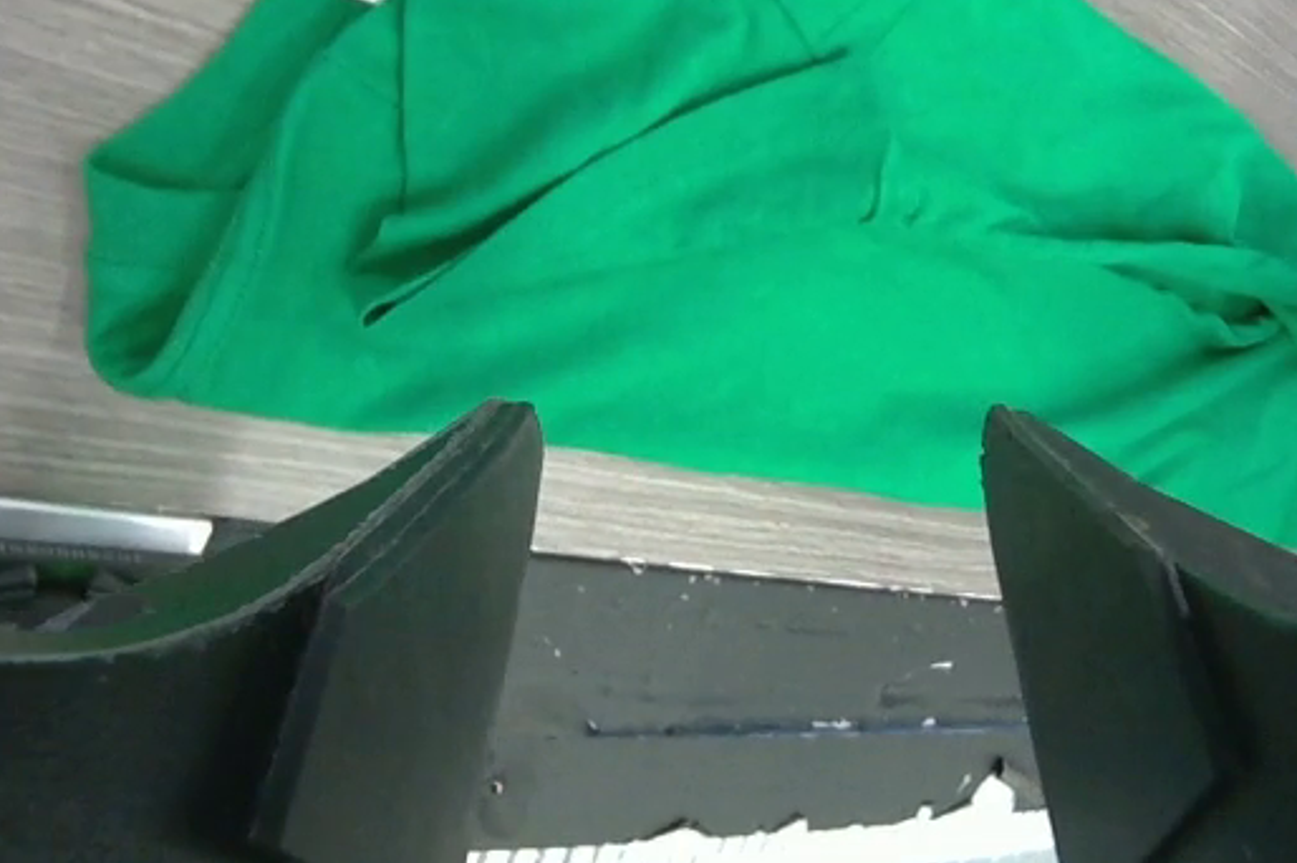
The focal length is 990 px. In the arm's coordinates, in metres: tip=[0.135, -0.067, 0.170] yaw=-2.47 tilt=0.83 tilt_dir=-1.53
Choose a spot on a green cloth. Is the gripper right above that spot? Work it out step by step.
Green cloth: pixel (720, 152)
Spot straight below the gripper: (469, 256)
Gap right in the image ≈ 0.076 m
Gap up in the image ≈ 0.024 m
Image right, in the arm's axes = (cos(yaw), sin(yaw)) = (cos(-2.47), sin(-2.47)) = (-0.783, -0.622)
Image up, in the arm's axes = (-sin(yaw), cos(yaw)) = (0.622, -0.783)
Move = gap right × image right + gap up × image up = 0.076 × (-0.783, -0.622) + 0.024 × (0.622, -0.783) = (-0.045, -0.066) m
Goal = tip + move = (0.135, -0.067) + (-0.045, -0.066) = (0.090, -0.133) m
Distance to move = √((-0.045)² + (-0.066)²) = 0.080 m
Lined up (within 0.02 m)? 0.080 ≥ 0.02, so no
